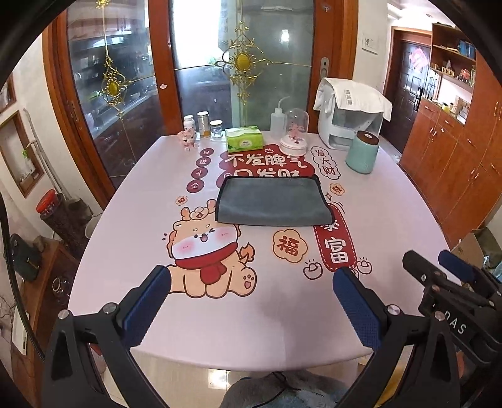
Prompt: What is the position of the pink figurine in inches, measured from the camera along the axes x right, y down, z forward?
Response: (-9.6, -11.2, 27.4)

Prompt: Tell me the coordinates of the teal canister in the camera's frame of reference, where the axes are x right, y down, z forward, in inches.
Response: (15.4, -8.2, 22.3)

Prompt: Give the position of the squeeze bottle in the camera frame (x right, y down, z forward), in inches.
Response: (4.6, -14.9, 28.9)

